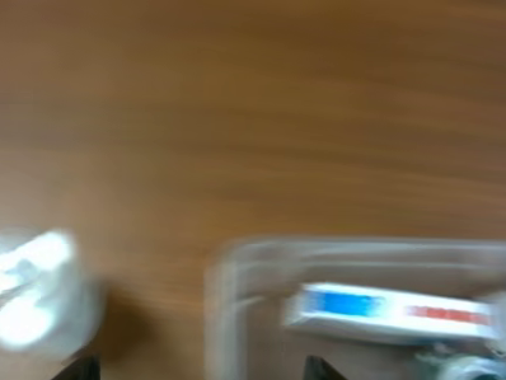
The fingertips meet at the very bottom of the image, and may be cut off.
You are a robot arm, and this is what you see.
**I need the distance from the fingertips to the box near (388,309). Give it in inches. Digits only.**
8.3

